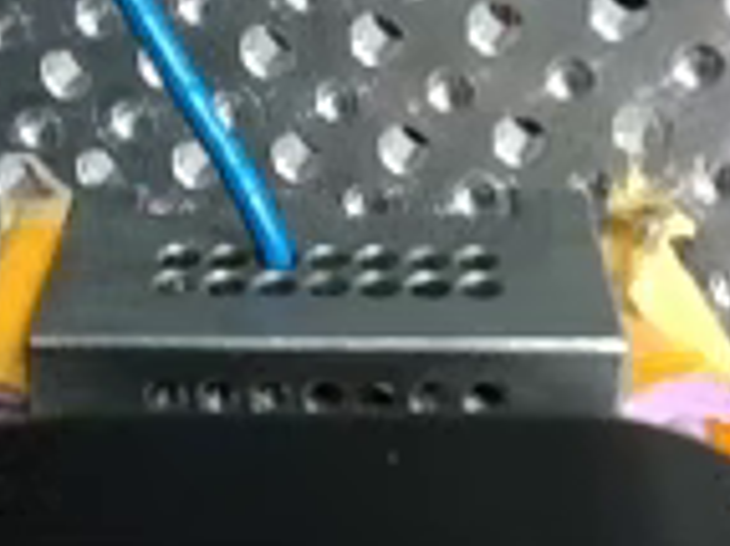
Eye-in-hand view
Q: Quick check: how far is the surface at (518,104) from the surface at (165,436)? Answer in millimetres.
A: 168 millimeters
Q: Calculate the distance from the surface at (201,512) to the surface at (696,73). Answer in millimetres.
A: 171 millimeters
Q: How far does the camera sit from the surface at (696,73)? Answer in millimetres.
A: 237 millimeters
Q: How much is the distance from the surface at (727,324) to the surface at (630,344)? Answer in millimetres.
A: 143 millimeters
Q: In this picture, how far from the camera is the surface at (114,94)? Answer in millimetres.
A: 269 millimeters
